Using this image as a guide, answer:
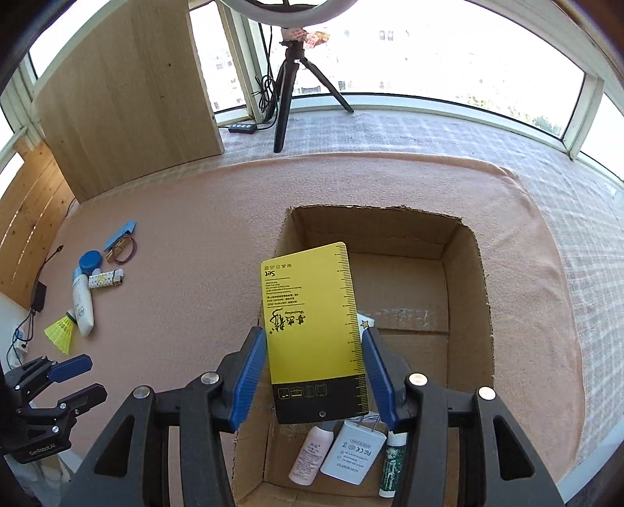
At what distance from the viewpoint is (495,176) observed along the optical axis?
0.957ft

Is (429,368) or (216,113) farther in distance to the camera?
(216,113)

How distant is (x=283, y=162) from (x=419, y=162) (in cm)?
20.9

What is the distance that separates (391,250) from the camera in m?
0.236

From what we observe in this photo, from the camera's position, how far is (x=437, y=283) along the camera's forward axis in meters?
0.221

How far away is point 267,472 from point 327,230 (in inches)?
9.33

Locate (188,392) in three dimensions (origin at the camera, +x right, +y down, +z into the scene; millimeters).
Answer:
(-43, 42, 67)

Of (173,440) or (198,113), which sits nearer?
(173,440)

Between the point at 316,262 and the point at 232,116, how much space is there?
0.495m

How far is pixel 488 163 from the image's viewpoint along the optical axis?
11.83 inches

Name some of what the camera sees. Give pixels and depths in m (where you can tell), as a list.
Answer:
- pink bottle [308, 456]: 0.145 m
- tripod [289, 78]: 0.287 m
- green tube [392, 464]: 0.136 m
- pink textured mat [195, 296]: 0.253 m
- yellow ruler card [312, 320]: 0.123 m
- wooden panel [129, 98]

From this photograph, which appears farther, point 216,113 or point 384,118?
point 216,113

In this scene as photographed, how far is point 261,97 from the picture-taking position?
1.201 ft

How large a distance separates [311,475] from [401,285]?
0.630 ft

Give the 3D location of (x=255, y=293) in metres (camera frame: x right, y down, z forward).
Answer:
(-0.060, 0.024, 0.247)

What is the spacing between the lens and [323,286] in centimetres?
12.8

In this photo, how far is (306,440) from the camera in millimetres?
157

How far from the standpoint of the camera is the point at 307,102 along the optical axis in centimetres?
42.4
